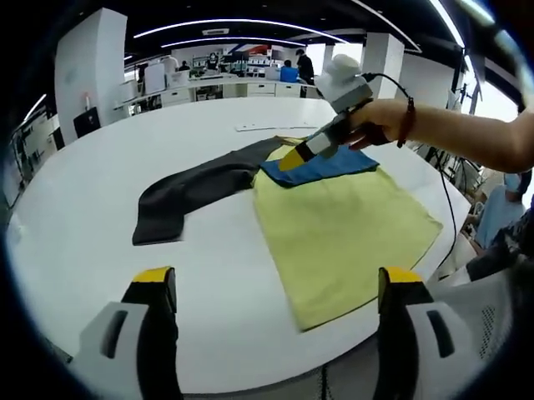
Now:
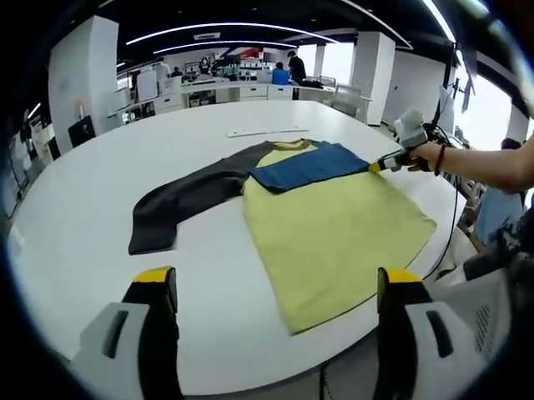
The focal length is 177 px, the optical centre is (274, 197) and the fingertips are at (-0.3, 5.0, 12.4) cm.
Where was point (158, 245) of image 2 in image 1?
[164, 236]
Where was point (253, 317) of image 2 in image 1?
[261, 312]
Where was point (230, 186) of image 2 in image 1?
[241, 178]
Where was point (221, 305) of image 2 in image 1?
[229, 298]
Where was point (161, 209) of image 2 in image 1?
[168, 199]
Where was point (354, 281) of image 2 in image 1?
[361, 278]
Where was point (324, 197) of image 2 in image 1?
[333, 193]
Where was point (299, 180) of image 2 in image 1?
[309, 175]
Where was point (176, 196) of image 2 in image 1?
[184, 186]
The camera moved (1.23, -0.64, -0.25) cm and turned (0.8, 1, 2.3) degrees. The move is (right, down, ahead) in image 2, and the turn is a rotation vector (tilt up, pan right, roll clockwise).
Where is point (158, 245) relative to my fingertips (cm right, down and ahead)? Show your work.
Same point in image 1: (164, 236)
Lens distortion: too large to triangulate
Depth by eye ~ 21.9 cm
Right of the camera ~ -17.7 cm
Down from the camera ~ 7.3 cm
Offset = (right, down, depth) - fingertips = (-17.7, 7.3, 21.9) - (-0.3, 5.0, 12.4) = (-17.4, 2.3, 9.5) cm
Between the fingers? no
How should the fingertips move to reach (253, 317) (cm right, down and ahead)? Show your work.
Same point in image 1: (261, 312)
Lens distortion: too large to triangulate
Depth by eye ~ 16.4 cm
Right of the camera ~ -2.4 cm
Down from the camera ~ 13.6 cm
Offset = (right, down, depth) - fingertips = (-2.4, 13.6, 16.4) - (-0.3, 5.0, 12.4) = (-2.1, 8.6, 4.0) cm
Between the fingers? no
